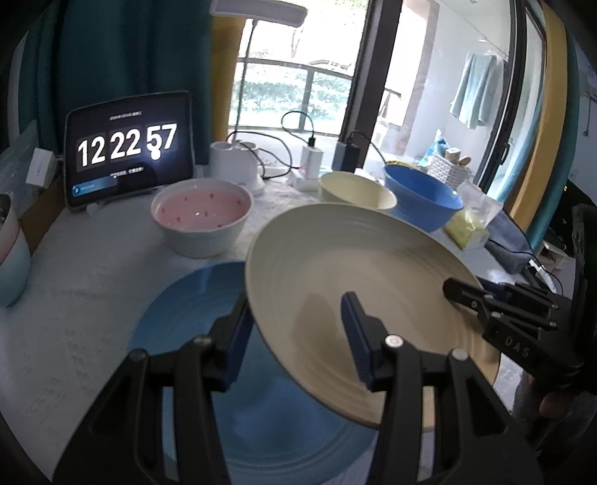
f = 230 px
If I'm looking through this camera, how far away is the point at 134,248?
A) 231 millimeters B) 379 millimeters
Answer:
A
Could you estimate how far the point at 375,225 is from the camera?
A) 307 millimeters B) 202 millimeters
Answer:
B
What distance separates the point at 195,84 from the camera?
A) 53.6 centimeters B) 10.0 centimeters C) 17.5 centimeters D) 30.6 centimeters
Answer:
D
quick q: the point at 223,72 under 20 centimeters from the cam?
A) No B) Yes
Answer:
A
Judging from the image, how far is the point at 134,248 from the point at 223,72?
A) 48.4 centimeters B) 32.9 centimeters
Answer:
B
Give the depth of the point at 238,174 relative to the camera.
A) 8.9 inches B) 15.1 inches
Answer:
B
